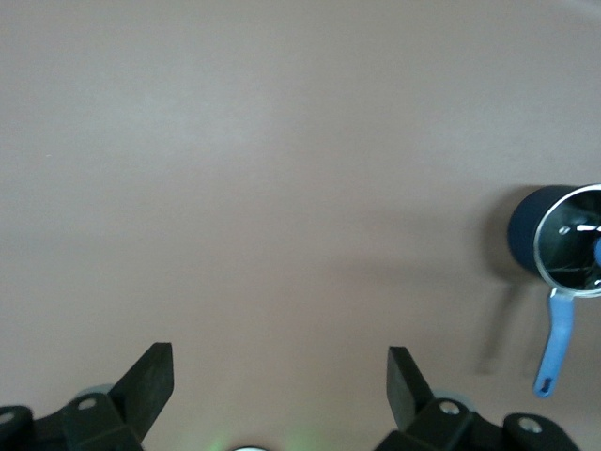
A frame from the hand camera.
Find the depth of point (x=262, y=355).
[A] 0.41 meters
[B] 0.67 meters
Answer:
[B]
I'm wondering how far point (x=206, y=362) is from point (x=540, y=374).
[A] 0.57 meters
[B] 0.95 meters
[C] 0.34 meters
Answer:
[A]
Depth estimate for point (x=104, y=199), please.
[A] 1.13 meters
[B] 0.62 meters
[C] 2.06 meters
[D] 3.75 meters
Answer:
[B]
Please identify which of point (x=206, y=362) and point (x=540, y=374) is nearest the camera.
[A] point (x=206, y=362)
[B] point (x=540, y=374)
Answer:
[B]
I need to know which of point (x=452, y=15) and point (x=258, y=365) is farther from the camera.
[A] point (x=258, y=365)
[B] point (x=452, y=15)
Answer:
[A]
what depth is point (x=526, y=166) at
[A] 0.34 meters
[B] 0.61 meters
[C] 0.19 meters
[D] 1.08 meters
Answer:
[B]
